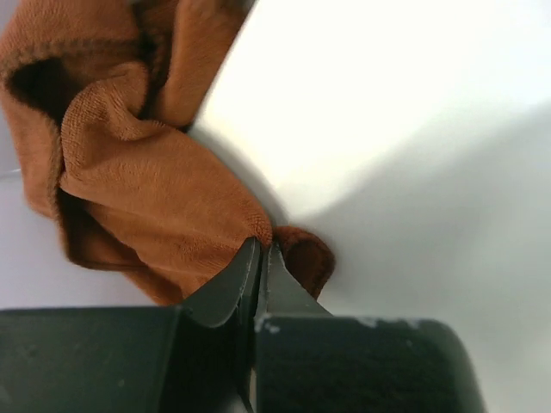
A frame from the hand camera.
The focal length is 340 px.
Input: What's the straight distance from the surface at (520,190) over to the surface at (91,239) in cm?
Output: Roughly 21.3 cm.
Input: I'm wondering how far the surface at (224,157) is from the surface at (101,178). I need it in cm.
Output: Roughly 6.0 cm.
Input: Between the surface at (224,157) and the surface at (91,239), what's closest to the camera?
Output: The surface at (224,157).
